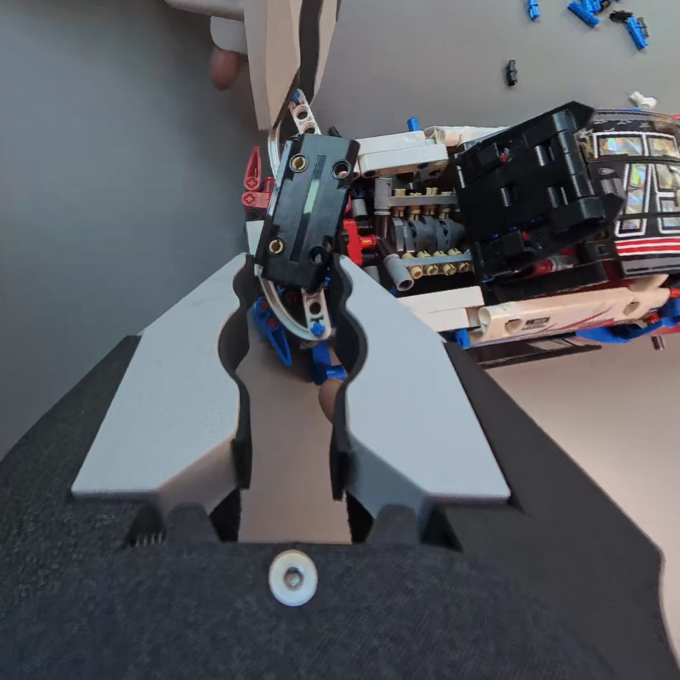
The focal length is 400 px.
From the viewpoint of this photo, the grey table at x=23, y=126 is 16.0 cm away.
Relative to the camera, the black panel at x=304, y=215 sits at a depth of 14.1 cm.
The distance from the camera to point x=624, y=405 is 24.7 cm.
From the camera's viewpoint, the closer of point x=565, y=23 and point x=297, y=195 is point x=297, y=195.
The distance from the black panel at x=304, y=215 to point x=530, y=227 is 8.4 cm.
The distance between the camera and point x=395, y=504 comes out to 7.2 cm.
